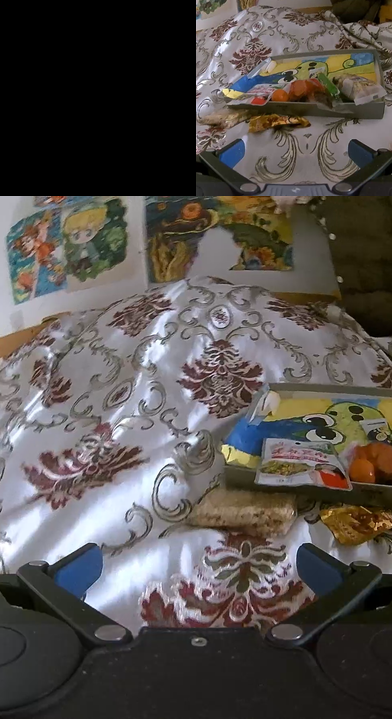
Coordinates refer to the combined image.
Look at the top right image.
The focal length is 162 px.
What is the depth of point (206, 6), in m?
0.926
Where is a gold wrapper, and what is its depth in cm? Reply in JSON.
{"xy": [277, 121], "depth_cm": 27.8}
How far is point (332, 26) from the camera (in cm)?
64.8
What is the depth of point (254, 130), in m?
0.270
